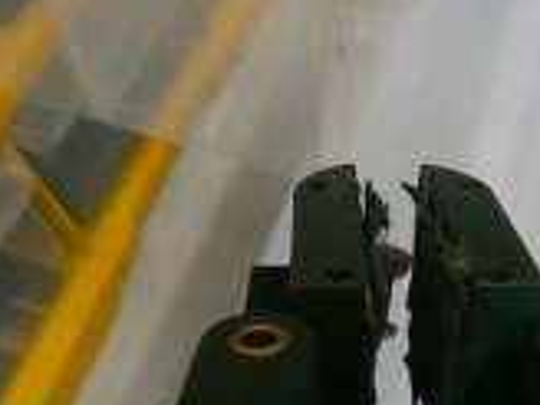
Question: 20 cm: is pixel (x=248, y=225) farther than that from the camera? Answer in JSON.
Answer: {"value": true}

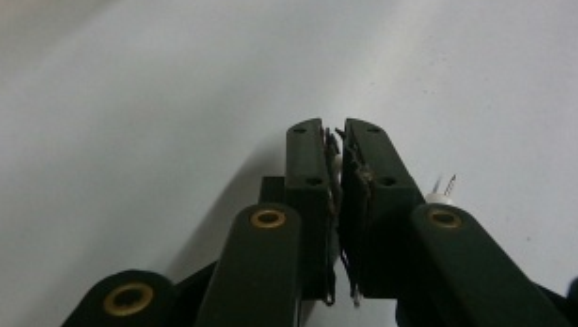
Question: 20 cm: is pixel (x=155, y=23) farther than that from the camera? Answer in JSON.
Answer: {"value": false}

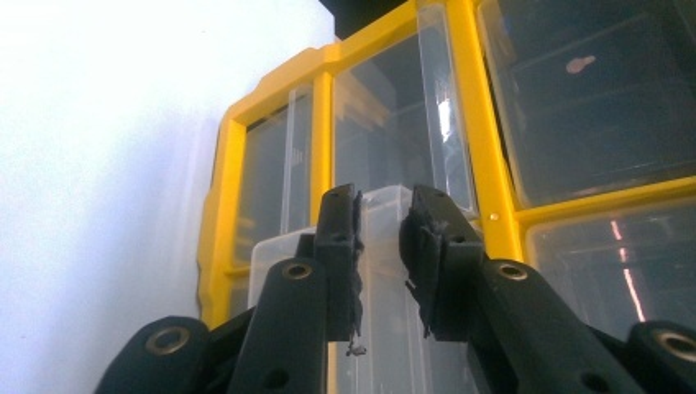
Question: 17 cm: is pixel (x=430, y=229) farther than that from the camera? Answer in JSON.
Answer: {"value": false}

